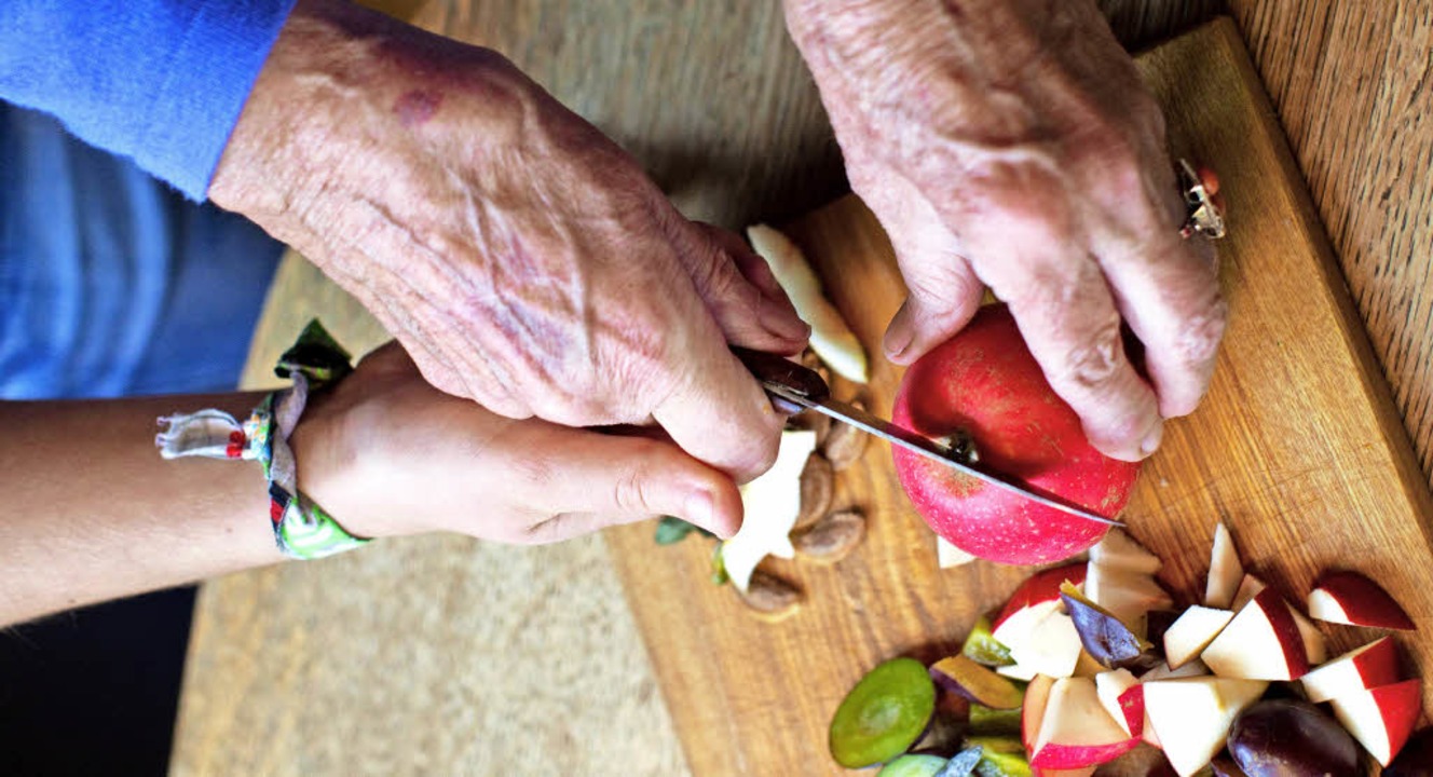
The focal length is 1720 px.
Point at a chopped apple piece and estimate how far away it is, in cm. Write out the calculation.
Position in the image: (769, 510)
Endpoints: (737, 588), (805, 428)
Apparent size = sqrt((805 - 737)^2 + (588 - 428)^2) = 174 px
True size: about 6.1 cm
Depth = focal length * true size / apparent size = 1720 * 6.1 / 174 = 60.3 cm
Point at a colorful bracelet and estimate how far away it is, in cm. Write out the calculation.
Position in the image: (272, 444)
Endpoints: (284, 352), (287, 555)
Apparent size = sqrt((287 - 284)^2 + (555 - 352)^2) = 203 px
True size: about 6.7 cm
Depth = focal length * true size / apparent size = 1720 * 6.7 / 203 = 56.8 cm
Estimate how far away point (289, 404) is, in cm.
56.0
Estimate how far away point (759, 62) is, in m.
0.600
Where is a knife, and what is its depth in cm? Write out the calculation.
Position in the image: (817, 397)
Endpoints: (731, 349), (1121, 523)
Apparent size = sqrt((1121 - 731)^2 + (523 - 349)^2) = 427 px
True size: about 11.9 cm
Depth = focal length * true size / apparent size = 1720 * 11.9 / 427 = 47.9 cm
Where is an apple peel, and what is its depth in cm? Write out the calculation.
Position in the image: (811, 302)
Endpoints: (759, 223), (863, 382)
Apparent size = sqrt((863 - 759)^2 + (382 - 223)^2) = 190 px
True size: about 6.5 cm
Depth = focal length * true size / apparent size = 1720 * 6.5 / 190 = 58.8 cm
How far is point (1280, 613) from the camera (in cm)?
49.7
